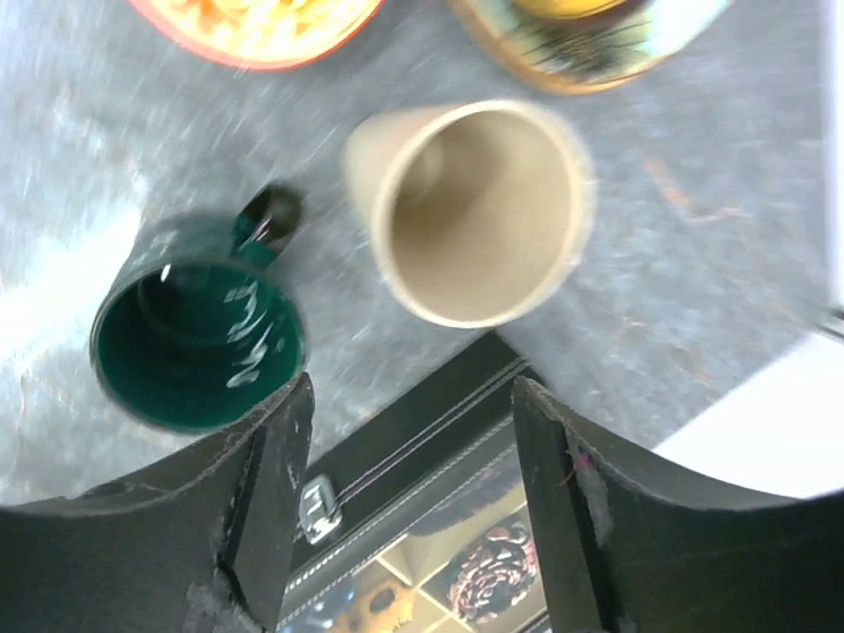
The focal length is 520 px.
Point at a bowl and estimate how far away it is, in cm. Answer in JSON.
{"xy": [206, 27], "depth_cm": 20.9}
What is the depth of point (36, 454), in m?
0.305
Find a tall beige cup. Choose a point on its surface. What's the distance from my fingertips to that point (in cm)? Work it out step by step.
Where the fingertips would meet: pixel (412, 389), depth ≈ 14.9 cm
Tall beige cup: pixel (472, 194), depth ≈ 27.7 cm
Forward = object depth - fingertip depth = 27.7 - 14.9 = 12.8 cm
Right of the fingertips ≈ 3.0 cm
Down from the fingertips ≈ -8.7 cm
Straight-line distance = √(forward² + right² + down²) = √(12.8² + 3.0² + (-8.7)²) = 15.8 cm
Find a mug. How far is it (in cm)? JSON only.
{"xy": [198, 336], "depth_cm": 30.1}
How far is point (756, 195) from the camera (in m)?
0.417
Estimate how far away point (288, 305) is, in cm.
24.0
